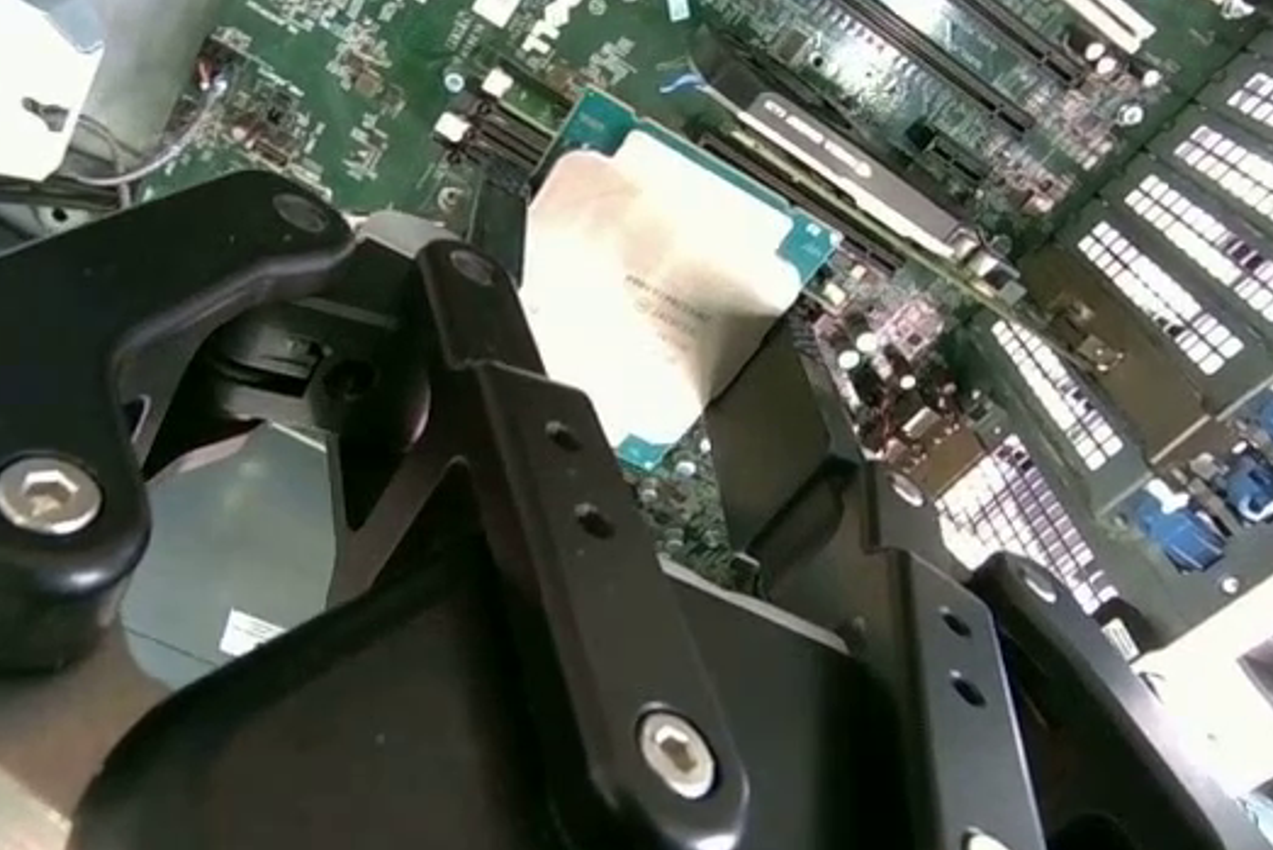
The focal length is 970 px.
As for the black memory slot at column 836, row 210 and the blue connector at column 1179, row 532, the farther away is the black memory slot.
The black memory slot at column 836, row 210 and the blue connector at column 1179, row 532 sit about 6 inches from each other.
